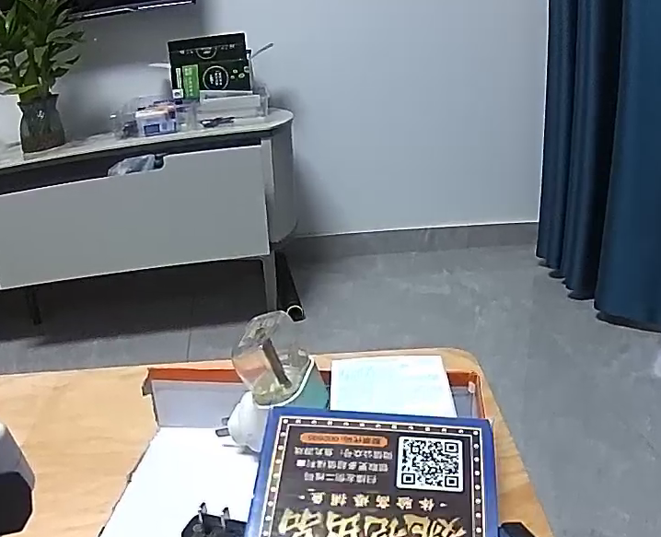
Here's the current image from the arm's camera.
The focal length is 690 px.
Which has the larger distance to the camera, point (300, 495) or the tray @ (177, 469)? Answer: tray @ (177, 469)
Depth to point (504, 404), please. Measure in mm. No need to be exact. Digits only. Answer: 1219
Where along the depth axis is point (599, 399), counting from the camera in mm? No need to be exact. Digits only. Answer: 1217
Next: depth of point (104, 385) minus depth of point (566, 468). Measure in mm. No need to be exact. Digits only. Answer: -462
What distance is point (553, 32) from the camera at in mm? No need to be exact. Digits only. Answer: 1615
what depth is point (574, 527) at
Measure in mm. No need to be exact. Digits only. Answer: 900
